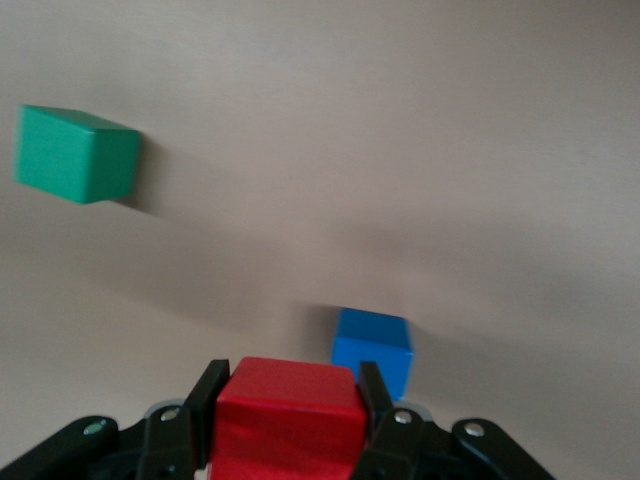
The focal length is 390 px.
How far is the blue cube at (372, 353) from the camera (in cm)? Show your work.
True size ≈ 5.0 cm
Opposite edges: (332, 346), (412, 361)
Apparent size = √((412 − 332)² + (361 − 346)²) = 81 px
Distance from the camera = focal length × true size ÷ apparent size = 390 × 5.0 ÷ 81 = 24.1 cm
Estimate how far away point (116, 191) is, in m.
0.270
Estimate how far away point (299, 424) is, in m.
0.130
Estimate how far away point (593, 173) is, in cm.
24.8
